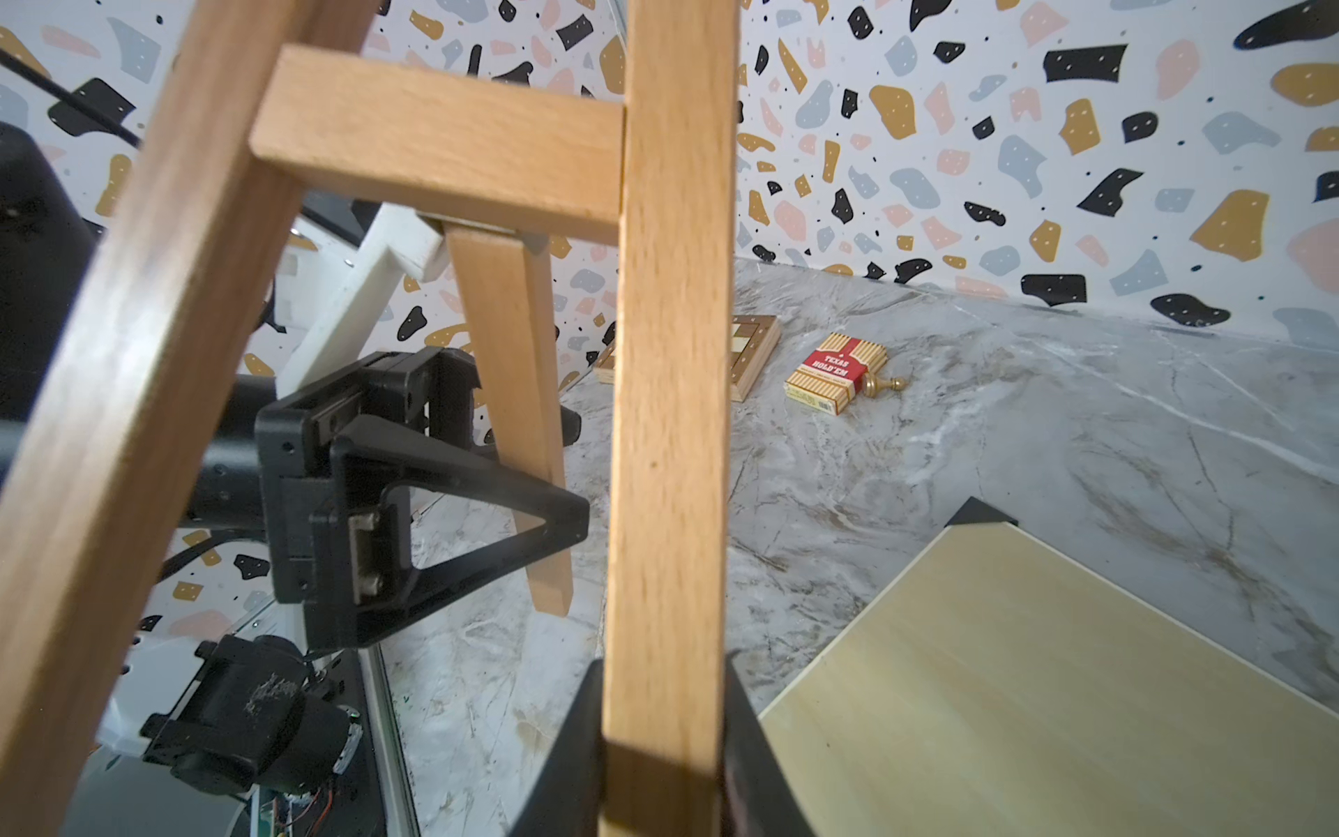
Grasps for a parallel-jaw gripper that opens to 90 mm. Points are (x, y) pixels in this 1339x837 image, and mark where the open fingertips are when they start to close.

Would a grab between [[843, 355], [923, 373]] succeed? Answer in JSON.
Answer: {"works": false, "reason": "finger_hits_object"}

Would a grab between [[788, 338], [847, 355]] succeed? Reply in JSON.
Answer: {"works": false, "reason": "finger_hits_object"}

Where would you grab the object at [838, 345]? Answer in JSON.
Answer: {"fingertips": [[780, 391], [849, 412]]}

